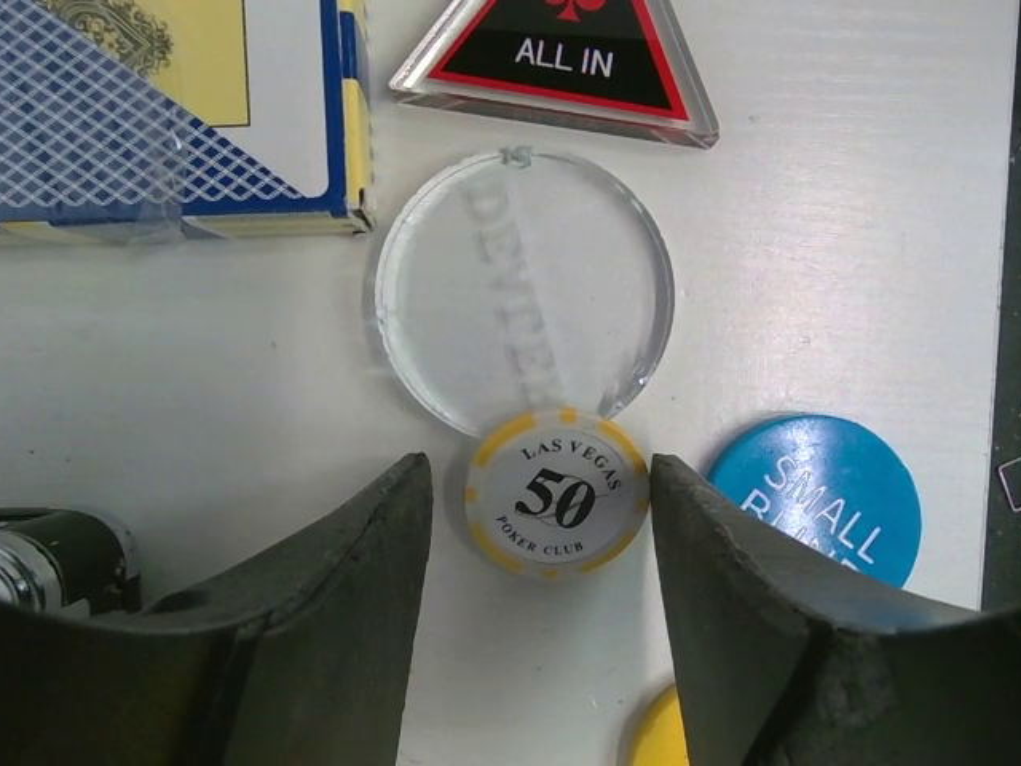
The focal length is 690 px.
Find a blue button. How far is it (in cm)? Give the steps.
Location: (809, 471)
Opposite edges: (741, 435), (921, 532)
Size in the image = √((921 - 741)² + (532 - 435)²) = 204 px
Physical size ≈ 4.7 cm
Depth = focal length × physical size / size in the image = 690 × 4.7 / 204 = 15.9 cm
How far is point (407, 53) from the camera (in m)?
0.15
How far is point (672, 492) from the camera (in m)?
0.12
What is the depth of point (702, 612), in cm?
9.4
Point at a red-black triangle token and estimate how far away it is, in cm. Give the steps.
Location: (584, 59)
Opposite edges: (427, 35), (697, 75)
Size in the image = √((697 - 427)² + (75 - 35)²) = 273 px
Physical size ≈ 5.8 cm
Depth = focal length × physical size / size in the image = 690 × 5.8 / 273 = 14.7 cm
